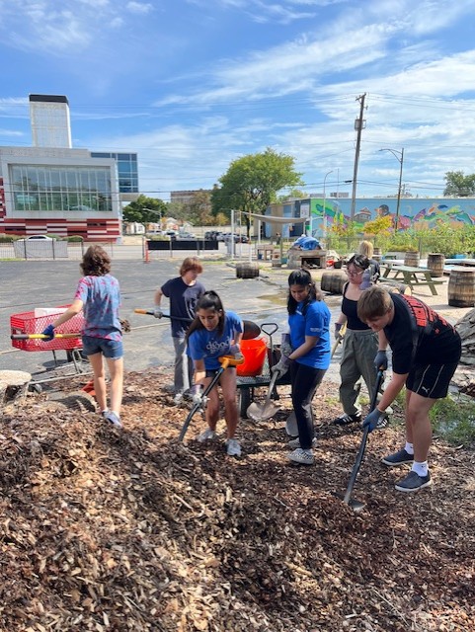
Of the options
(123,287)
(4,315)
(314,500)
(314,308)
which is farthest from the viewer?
(123,287)

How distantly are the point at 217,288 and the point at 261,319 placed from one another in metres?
5.19

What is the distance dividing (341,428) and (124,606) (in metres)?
2.88

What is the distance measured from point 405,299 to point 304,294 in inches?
30.7

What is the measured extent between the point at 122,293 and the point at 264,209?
5837cm

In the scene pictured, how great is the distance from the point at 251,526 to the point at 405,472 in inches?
63.2

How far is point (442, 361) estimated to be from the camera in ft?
10.9

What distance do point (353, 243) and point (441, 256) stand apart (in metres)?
14.9

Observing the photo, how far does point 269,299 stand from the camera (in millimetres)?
12273

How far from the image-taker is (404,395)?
5.16m

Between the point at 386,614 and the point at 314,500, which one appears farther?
the point at 314,500

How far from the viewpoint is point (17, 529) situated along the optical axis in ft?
7.05

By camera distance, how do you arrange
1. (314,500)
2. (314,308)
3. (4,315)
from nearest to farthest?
(314,500) < (314,308) < (4,315)

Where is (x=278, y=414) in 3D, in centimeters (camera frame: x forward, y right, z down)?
(478, 41, 97)

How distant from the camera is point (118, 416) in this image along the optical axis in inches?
161

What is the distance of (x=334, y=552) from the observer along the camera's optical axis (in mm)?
2619

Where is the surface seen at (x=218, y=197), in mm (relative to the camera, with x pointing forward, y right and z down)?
(71312, -2774, -17446)

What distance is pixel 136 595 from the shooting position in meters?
2.01

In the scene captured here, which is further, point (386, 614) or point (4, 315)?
point (4, 315)

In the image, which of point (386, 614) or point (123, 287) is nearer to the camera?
point (386, 614)

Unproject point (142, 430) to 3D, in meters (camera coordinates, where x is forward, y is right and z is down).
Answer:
(3.45, -0.68, 0.82)

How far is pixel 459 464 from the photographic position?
379 centimetres

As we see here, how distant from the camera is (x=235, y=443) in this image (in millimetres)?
3779
